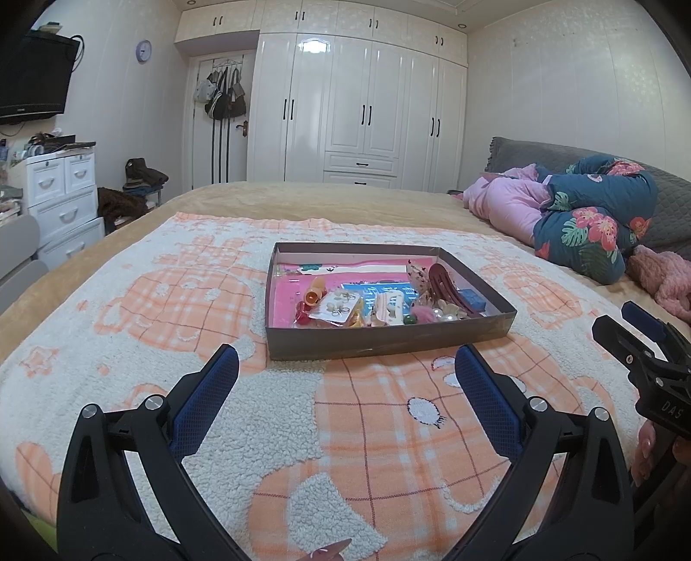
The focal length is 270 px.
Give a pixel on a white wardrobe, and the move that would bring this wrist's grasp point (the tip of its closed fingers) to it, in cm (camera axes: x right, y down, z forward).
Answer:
[358, 108], offset (13.4, -174.6, 222.3)

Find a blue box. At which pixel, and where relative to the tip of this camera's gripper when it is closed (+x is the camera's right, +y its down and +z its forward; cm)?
(472, 299), offset (17.2, -0.2, 20.0)

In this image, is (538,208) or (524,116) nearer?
(538,208)

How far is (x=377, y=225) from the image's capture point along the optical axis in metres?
0.743

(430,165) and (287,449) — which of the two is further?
(430,165)

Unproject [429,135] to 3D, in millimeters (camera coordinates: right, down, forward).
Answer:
(929, -1544, 2562)

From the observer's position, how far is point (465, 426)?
17.3 cm

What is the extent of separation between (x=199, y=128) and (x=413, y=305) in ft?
11.356

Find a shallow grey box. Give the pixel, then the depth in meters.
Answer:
(379,341), 0.251 meters

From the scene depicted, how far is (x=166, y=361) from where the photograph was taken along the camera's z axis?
0.202 meters

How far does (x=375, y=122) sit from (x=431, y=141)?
0.672 m

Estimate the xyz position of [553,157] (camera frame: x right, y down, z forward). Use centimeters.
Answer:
(144.3, -81.7, 129.0)

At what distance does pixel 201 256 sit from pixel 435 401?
0.426 m

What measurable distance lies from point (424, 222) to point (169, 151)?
2.968 metres

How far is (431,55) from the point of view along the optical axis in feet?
6.985

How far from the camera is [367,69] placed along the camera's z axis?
2162 millimetres

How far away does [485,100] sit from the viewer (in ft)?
6.868

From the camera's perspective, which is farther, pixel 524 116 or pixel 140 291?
pixel 524 116

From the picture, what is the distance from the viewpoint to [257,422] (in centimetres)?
16.7

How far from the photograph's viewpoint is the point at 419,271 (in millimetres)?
348
